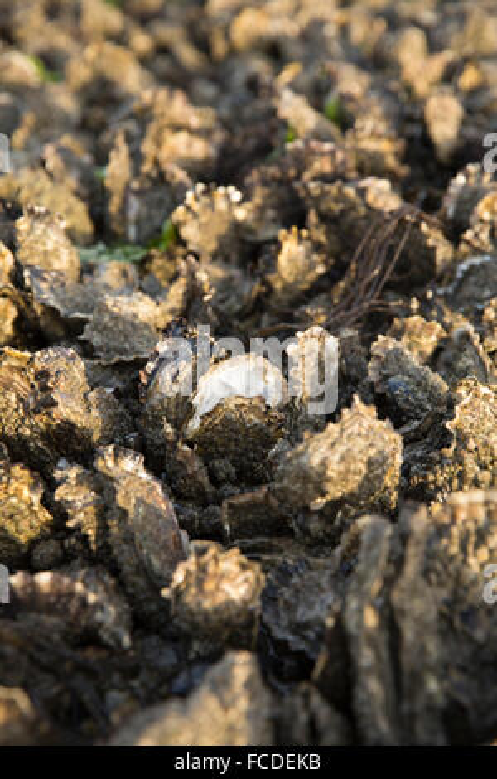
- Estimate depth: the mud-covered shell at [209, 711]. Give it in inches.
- 15.1 in
